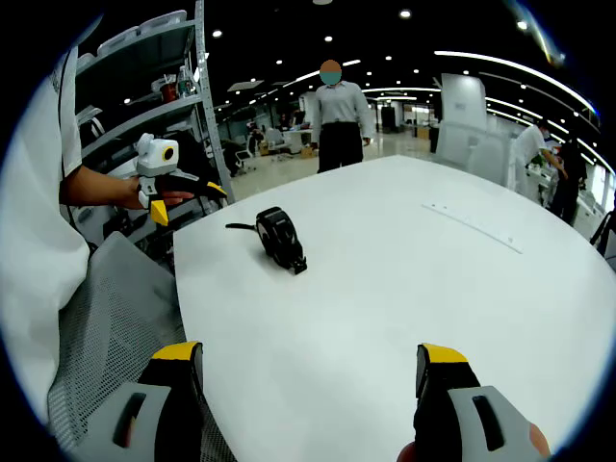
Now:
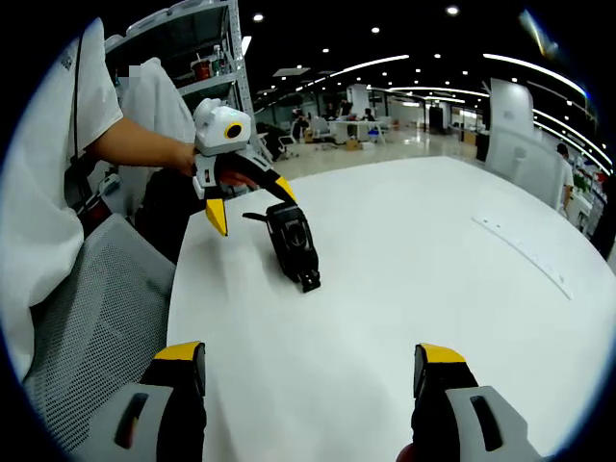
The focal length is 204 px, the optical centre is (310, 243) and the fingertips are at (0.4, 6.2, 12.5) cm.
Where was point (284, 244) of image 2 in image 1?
[276, 239]
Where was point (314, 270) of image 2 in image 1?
[300, 256]
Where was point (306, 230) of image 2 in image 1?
[292, 227]
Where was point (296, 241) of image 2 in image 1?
[287, 235]
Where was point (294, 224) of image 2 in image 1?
[282, 223]
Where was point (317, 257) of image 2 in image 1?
[301, 247]
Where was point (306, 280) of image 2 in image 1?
[296, 265]
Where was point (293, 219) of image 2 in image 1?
[281, 219]
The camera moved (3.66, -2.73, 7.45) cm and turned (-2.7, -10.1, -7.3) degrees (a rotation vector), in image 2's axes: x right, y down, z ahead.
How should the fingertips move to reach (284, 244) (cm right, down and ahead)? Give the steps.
Match in image 1: (276, 239)
Lens distortion: small
With the camera's turn undone = (276, 239) rotated by (2.7, 10.1, 7.3) degrees = (314, 228)
Parallax in x = 314 - 284 = 30 px
Pixels from centre = 314 - 310 = 4 px
Depth = (focal length * move right - pixels from centre * move ahead) / parallax = (204 * 3.66 - 4 * 7.45) / 30 = (746.64 - 29.8) / 30 = 716.84 / 30 = 23.9 cm
Right of the camera = (x - centre x) * depth / focal length = (284 - 310) * 23.9 / 204 = -3.0 cm
Down from the camera = (y - centre y) * depth / focal length = (244 - 243) * 23.9 / 204 = 0.1 cm
Offset = (right, down, depth) - fingertips = (-3.0, 0.1, 23.9) - (0.4, 6.2, 12.5) = (-3.4, -6.1, 11.4) cm
Between the fingers? no
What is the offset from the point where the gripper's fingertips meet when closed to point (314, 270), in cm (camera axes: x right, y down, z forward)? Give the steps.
Match in image 1: (300, 256)
Lens distortion: small
With the camera's turn undone = (300, 256) rotated by (2.7, 10.1, 7.3) degrees = (335, 247)
Parallax in y = 247 - 270 = -23 px
Pixels from centre = 247 - 243 = 4 px
Depth = (focal length * move down - pixels from centre * move ahead) / parallax = (204 * (-2.73) - 4 * 7.45) / (-23) = (-556.92 - 29.8) / (-23) = -586.72 / (-23) = 25.5 cm
Right of the camera = (x - centre x) * depth / focal length = (314 - 310) * 25.5 / 204 = 0.5 cm
Down from the camera = (y - centre y) * depth / focal length = (270 - 243) * 25.5 / 204 = 3.4 cm
Offset = (right, down, depth) - fingertips = (0.5, 3.4, 25.5) - (0.4, 6.2, 12.5) = (0.1, -2.8, 13.0) cm
Between the fingers? no
